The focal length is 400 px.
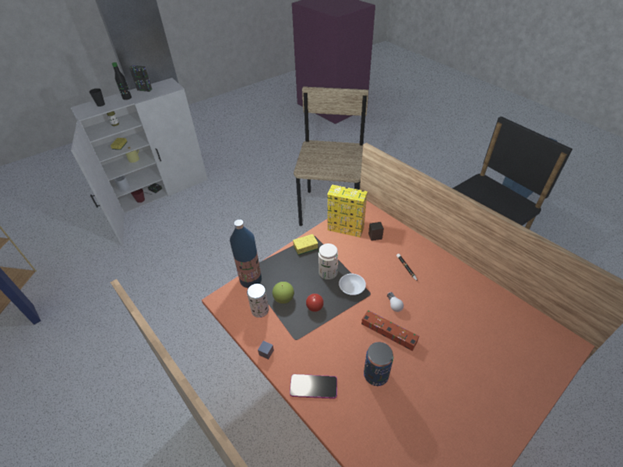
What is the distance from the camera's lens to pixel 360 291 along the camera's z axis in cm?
151.4

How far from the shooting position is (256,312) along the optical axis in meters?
1.439

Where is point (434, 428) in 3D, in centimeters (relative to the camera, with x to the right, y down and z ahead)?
(36.1, 57.4, 118.1)

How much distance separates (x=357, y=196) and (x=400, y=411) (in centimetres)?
79.9

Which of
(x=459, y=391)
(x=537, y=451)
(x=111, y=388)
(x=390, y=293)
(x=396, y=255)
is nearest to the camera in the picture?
(x=459, y=391)

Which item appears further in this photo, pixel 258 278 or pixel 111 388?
pixel 111 388

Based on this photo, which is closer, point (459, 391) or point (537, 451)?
point (459, 391)

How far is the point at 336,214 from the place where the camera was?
1689 millimetres

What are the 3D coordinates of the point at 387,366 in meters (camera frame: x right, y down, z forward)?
(0.225, 0.395, 1.187)

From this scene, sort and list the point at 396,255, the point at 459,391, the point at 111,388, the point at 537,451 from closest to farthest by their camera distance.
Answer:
the point at 459,391
the point at 396,255
the point at 537,451
the point at 111,388

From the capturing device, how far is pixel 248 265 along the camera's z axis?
1467 millimetres

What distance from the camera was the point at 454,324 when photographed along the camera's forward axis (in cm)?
142.5

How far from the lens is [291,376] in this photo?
1297mm

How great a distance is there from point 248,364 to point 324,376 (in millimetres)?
963

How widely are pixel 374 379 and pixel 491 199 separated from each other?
5.050 ft

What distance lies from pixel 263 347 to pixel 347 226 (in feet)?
2.102

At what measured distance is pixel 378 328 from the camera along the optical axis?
1.385 meters

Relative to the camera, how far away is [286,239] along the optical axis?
2798 mm

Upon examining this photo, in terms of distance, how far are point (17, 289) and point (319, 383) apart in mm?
1988

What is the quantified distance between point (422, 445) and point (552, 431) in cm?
112.8

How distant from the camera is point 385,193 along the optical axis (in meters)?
1.783

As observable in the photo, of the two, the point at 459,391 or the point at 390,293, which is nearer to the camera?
the point at 459,391

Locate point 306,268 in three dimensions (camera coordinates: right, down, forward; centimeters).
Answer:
(-2.0, 14.0, 162.4)
